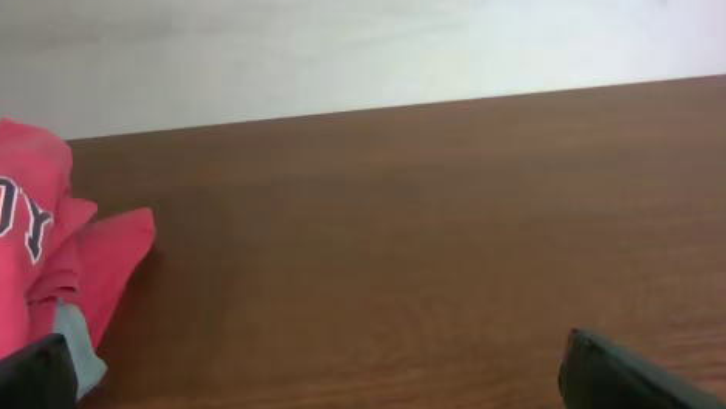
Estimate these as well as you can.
From the camera, how far is the point at (655, 31)? Use meters. Leave out the unit.
0.610

How far does the camera sit from the point at (646, 323)? Use meters. Leave out the unit.
0.323

the depth at the point at (375, 177)? Use meters. Leave out the unit.
0.483

At what distance from the camera does the point at (242, 278) appear? Use meters. Leave out the unit.
0.371

Who's closer to the camera, the point at (451, 137) or the point at (135, 264)?
point at (135, 264)

